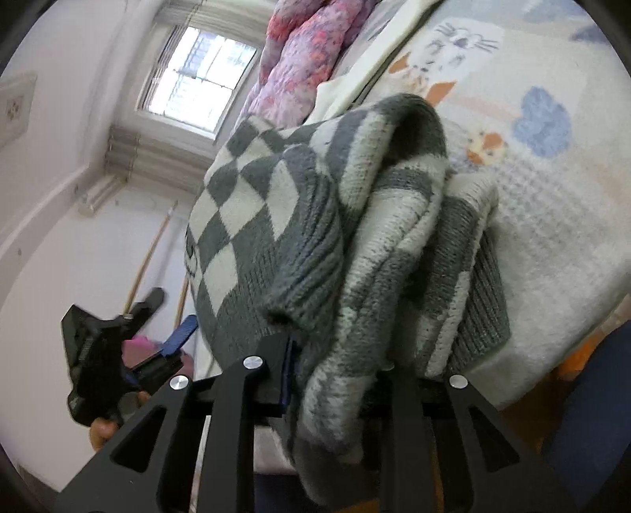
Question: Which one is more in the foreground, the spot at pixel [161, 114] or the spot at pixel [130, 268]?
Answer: the spot at pixel [130, 268]

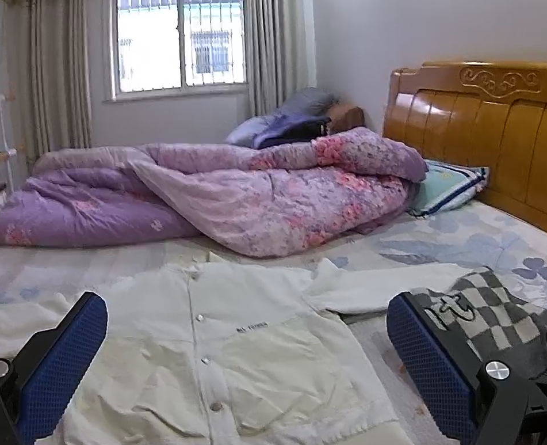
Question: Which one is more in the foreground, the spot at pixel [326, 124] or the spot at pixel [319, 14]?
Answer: the spot at pixel [326, 124]

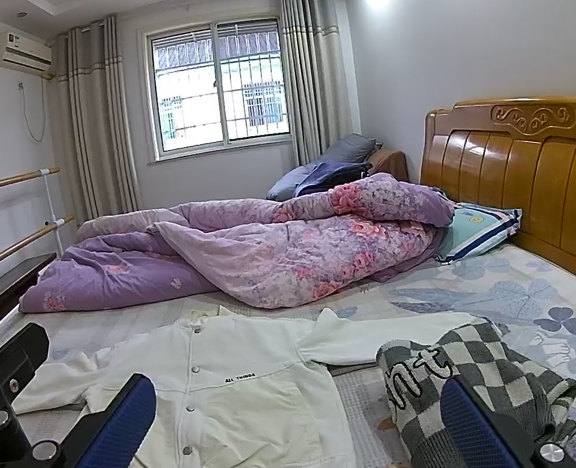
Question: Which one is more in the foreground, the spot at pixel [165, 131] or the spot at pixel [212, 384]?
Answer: the spot at pixel [212, 384]

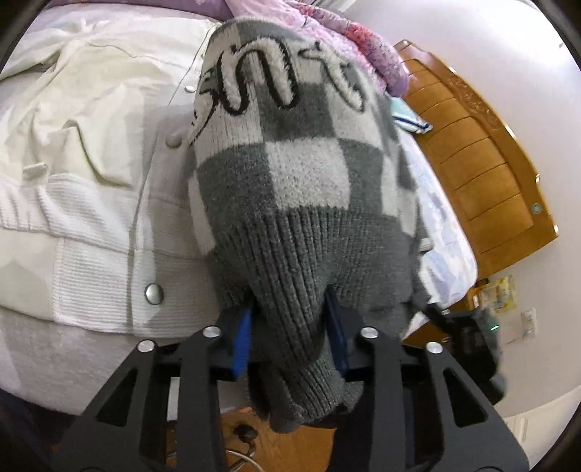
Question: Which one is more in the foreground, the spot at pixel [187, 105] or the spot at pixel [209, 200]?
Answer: the spot at pixel [209, 200]

